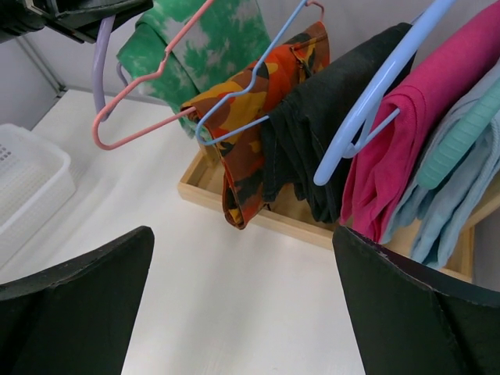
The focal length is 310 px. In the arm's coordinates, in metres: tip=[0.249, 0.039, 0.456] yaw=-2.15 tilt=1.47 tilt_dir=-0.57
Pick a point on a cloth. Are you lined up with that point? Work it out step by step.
Cloth: pixel (448, 73)
Spot straight below the gripper: (263, 348)
Error right in the image ≈ 0.182 m
Error up in the image ≈ 0.174 m
Image right, in the arm's axes = (cos(yaw), sin(yaw)) = (cos(-2.15), sin(-2.15)) = (-0.547, -0.837)
Image up, in the arm's axes = (-sin(yaw), cos(yaw)) = (0.837, -0.547)
Move = error right × image right + error up × image up = 0.182 × (-0.547, -0.837) + 0.174 × (0.837, -0.547) = (0.046, -0.248) m
Target = tip + move = (0.249, 0.039) + (0.046, -0.248) = (0.295, -0.209) m
Length of the move = √(0.046² + (-0.248)²) = 0.252 m
Lined up (within 0.02 m)? 0.252 ≥ 0.02, so no
